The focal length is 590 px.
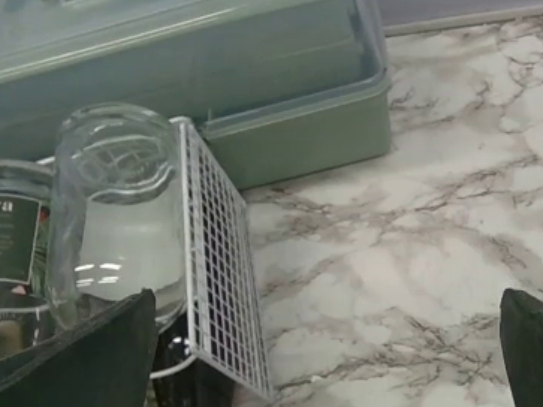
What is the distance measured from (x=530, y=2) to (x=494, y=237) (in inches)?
11.99

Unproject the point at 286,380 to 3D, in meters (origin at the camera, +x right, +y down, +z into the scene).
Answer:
(0.013, 0.152, 0.498)

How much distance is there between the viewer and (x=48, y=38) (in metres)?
0.497

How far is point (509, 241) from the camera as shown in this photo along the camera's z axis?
0.496m

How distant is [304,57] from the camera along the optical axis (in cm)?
48.0

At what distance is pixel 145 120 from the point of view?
0.451 m

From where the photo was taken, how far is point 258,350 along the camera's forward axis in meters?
0.492

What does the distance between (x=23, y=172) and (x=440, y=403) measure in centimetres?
36.1

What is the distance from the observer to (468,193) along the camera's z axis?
1.748 feet

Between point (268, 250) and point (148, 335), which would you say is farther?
point (268, 250)

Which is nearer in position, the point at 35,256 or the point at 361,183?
the point at 35,256

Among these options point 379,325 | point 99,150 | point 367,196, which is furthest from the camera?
point 367,196

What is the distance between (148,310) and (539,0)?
25.15 inches

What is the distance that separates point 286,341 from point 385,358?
9.0cm

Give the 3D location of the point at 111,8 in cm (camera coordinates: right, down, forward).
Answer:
(-12.6, -15.5, 49.2)

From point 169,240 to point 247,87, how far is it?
5.77 inches

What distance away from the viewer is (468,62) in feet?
2.023

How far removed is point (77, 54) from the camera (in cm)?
47.7

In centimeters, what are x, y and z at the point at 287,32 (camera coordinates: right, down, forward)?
(1.4, -13.2, 46.1)

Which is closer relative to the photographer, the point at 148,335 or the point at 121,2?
the point at 148,335

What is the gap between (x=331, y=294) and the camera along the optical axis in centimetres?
52.6

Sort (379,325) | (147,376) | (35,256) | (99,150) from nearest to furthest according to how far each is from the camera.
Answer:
1. (147,376)
2. (35,256)
3. (99,150)
4. (379,325)

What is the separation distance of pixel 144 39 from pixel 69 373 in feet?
1.289
